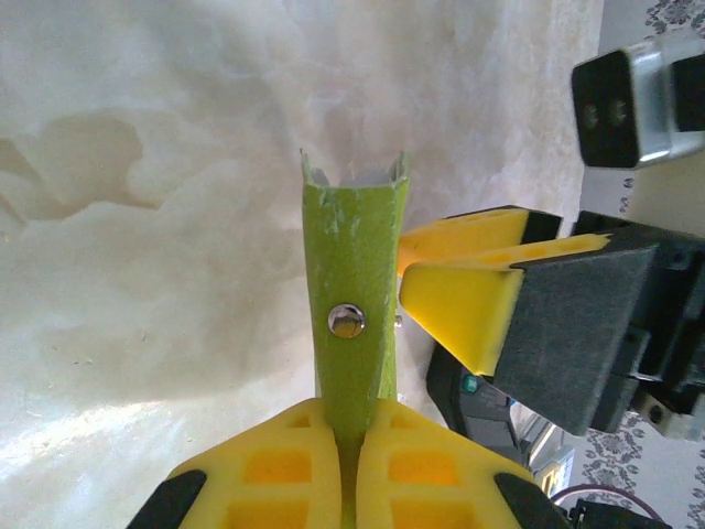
Q: Give the 3D distance separating the card holder located at (353, 265) and the point at (543, 470).
A. 220mm
B. 310mm
C. 439mm
D. 620mm
A: D
Q: Tell me the distance between the point at (602, 449) and the point at (638, 174).
A. 638mm
B. 1046mm
C. 1714mm
D. 2808mm
A: A
Q: Estimate the camera's range to the card holder located at (353, 265).
A. 46mm
B. 67mm
A: B
Q: Find the depth of the point at (554, 111).
A. 748mm
B. 242mm
C. 425mm
A: C
